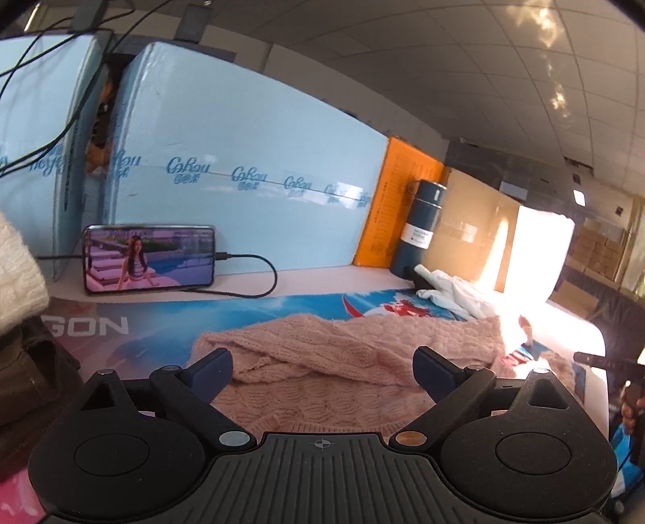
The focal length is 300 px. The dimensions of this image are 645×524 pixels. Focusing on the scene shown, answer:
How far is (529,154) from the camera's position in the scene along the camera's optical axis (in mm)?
4187

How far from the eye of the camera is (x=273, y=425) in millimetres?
172

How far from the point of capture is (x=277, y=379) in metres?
0.218

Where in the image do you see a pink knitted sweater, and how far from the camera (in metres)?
[343,362], 0.246 metres

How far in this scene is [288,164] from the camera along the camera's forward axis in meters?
0.398

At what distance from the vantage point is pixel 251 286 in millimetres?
390

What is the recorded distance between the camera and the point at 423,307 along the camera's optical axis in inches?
19.30

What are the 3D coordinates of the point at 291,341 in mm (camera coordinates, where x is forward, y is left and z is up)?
(247, 27, -53)

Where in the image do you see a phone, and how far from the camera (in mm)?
(148, 258), 288 mm

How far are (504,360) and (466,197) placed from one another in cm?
47.1

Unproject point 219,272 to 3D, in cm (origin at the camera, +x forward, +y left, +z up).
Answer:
(38.1, 13.8, 0.6)

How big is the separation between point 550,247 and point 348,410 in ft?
2.327

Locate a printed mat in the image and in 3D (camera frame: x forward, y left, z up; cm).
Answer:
(161, 321), at (25.6, 15.5, -4.2)

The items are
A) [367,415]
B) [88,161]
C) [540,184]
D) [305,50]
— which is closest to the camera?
[367,415]

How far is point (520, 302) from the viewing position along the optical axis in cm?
66.8

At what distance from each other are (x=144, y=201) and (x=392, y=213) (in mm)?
494

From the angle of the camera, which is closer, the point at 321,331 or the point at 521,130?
the point at 321,331

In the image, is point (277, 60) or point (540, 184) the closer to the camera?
point (277, 60)

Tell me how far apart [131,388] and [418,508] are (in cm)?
9.0

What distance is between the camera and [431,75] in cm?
300.9
